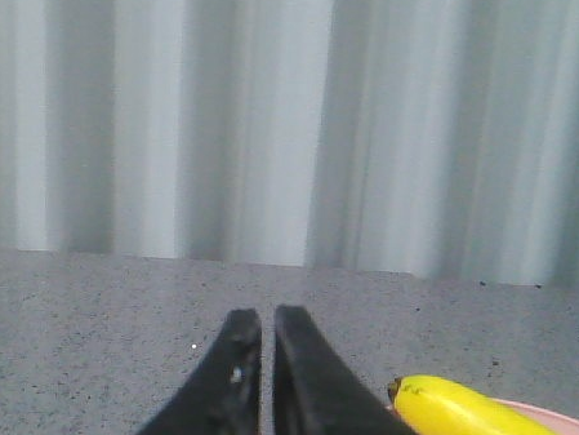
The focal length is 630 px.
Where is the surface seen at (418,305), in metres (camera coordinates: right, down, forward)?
(0.131, 0.089, 0.655)

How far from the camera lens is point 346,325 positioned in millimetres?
586

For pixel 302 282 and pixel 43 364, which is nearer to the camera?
pixel 43 364

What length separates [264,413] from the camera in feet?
0.33

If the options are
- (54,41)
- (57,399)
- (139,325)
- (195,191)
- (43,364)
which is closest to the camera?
(57,399)

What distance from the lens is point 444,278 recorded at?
742 millimetres

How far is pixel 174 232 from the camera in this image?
0.71 meters

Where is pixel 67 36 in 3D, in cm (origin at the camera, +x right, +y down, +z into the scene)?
(-22.8, -18.6, 64.5)

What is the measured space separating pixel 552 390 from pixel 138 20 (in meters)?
0.52

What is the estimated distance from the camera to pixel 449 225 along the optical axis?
729 mm

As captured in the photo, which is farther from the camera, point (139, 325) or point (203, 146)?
point (203, 146)

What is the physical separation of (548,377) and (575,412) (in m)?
0.05

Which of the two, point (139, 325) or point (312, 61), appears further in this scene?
point (312, 61)

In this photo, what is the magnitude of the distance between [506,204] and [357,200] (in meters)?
0.17

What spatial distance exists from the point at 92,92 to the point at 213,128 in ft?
0.44

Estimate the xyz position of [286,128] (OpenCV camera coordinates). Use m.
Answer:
(-0.003, -0.097, 0.692)

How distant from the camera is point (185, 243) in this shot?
2.345 feet

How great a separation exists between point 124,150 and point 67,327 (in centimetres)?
22.9

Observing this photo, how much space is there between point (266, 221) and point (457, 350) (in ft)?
0.84

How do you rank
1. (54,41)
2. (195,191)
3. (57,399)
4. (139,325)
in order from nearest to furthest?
1. (57,399)
2. (139,325)
3. (54,41)
4. (195,191)

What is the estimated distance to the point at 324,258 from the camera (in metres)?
0.73

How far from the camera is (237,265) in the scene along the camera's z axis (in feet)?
2.34

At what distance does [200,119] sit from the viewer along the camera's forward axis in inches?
26.94
